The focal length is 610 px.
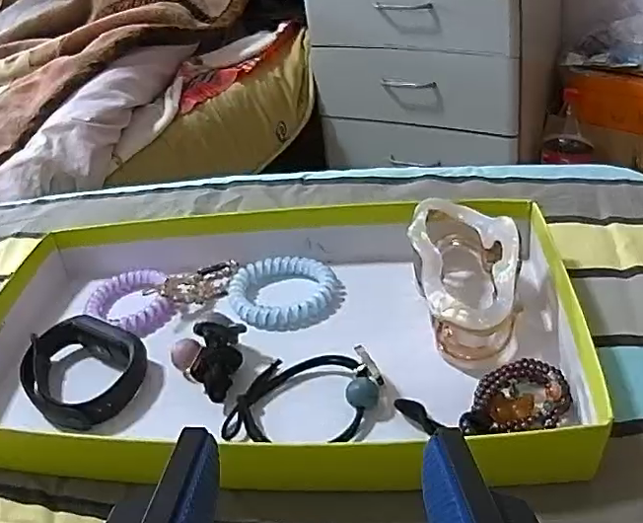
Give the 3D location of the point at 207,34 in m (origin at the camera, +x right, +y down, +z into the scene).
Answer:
(-0.203, -0.411, 1.028)

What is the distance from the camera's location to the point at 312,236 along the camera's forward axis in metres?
0.32

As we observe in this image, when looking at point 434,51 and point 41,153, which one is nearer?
point 41,153

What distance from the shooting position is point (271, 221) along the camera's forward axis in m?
0.32

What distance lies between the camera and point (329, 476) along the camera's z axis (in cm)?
20.2

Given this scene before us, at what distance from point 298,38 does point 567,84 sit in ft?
1.75

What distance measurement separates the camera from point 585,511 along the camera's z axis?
188mm

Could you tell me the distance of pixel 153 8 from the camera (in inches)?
40.25

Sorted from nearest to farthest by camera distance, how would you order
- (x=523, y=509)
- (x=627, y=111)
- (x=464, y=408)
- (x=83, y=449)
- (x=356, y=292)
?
1. (x=523, y=509)
2. (x=83, y=449)
3. (x=464, y=408)
4. (x=356, y=292)
5. (x=627, y=111)

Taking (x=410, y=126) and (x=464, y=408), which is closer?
(x=464, y=408)

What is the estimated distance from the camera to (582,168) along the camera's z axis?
39.3 cm

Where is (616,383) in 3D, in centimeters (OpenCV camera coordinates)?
(12.6, 5.1, 23.4)

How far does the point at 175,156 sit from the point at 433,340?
729mm

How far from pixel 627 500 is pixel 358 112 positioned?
0.98 m

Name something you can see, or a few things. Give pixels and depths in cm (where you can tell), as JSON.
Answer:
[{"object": "blue spiral hair tie", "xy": [287, 268]}, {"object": "lime-green tray", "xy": [26, 436], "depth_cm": 20.9}, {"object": "beaded bracelet", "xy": [519, 397]}, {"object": "black wristband", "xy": [114, 347], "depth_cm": 26.8}]

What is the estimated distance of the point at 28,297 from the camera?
31.1cm

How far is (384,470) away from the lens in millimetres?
198

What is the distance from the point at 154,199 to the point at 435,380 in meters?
0.26
